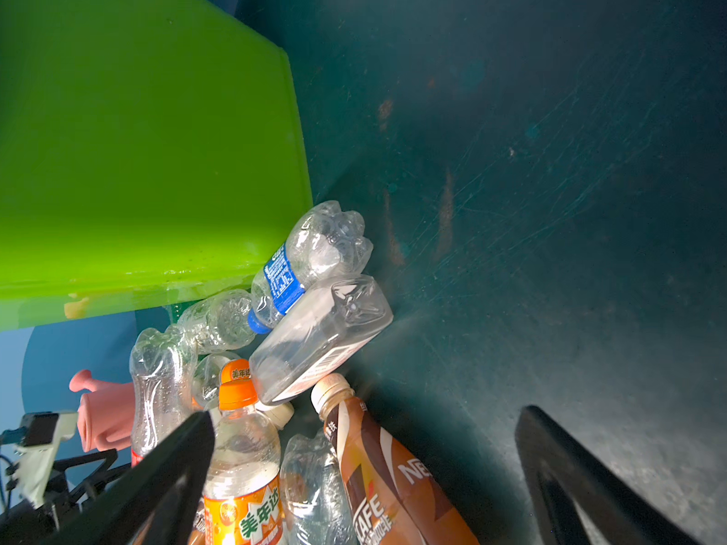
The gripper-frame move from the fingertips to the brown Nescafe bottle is 1 inch to the right, 5 inches down and 1 inch forward.
